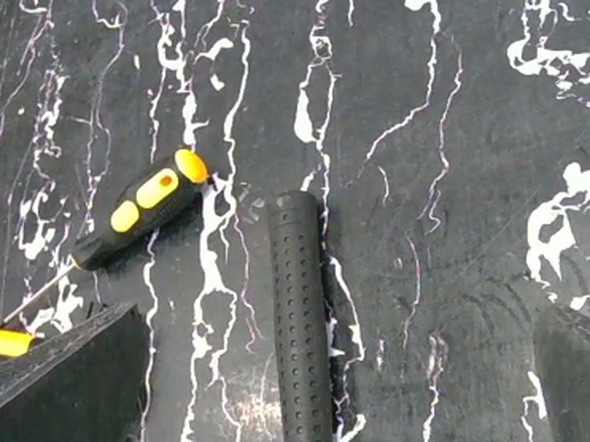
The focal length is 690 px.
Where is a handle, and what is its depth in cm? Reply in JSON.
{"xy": [296, 223], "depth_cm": 27.6}
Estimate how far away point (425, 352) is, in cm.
24.5
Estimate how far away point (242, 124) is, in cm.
32.7
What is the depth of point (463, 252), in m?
0.249
